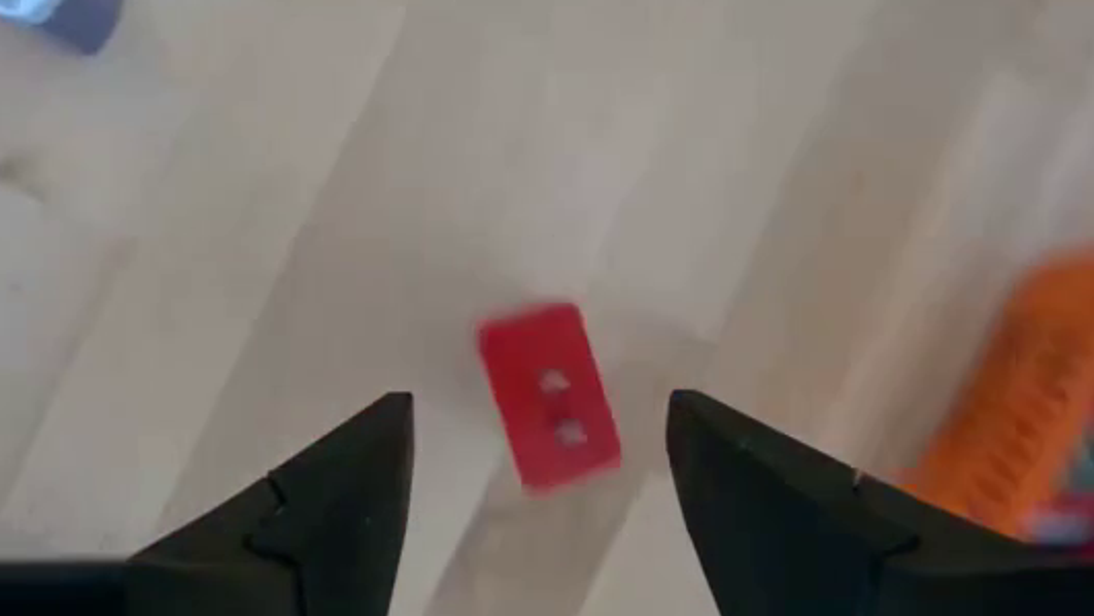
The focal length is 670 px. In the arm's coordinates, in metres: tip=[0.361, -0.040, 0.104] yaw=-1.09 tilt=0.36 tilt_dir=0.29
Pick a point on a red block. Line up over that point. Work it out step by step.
Red block: pixel (536, 353)
Going straight down, the gripper lands at: (511, 378)
Gap right in the image ≈ 0.007 m
Gap up in the image ≈ 0.007 m
Image right, in the arm's axes = (cos(yaw), sin(yaw)) = (cos(-1.09), sin(-1.09)) = (0.462, -0.887)
Image up, in the arm's axes = (-sin(yaw), cos(yaw)) = (0.887, 0.462)
Move = gap right × image right + gap up × image up = 0.007 × (0.462, -0.887) + 0.007 × (0.887, 0.462) = (0.009, -0.003) m
New position = tip + move = (0.361, -0.040) + (0.009, -0.003) = (0.370, -0.043) m
Distance to move = √(0.009² + (-0.003)²) = 0.009 m
Lined up already (within 0.02 m)? 0.009 < 0.02, so yes
